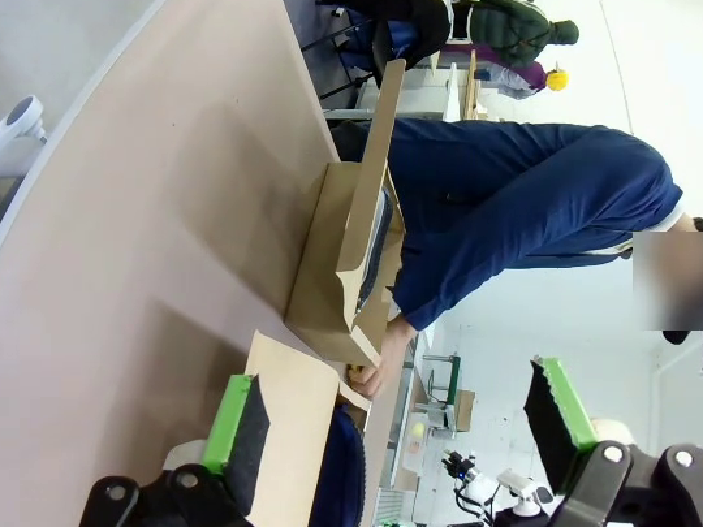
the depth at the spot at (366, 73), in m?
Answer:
Its depth is about 2.659 metres.
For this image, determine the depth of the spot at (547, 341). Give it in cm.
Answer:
I'd say 371.5 centimetres.
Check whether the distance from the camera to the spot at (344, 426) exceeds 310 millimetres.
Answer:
Yes.
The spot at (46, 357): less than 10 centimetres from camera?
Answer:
No.
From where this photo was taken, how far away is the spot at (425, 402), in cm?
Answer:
250.4 centimetres or so.
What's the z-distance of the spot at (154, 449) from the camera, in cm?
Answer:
It's about 34.4 centimetres away.
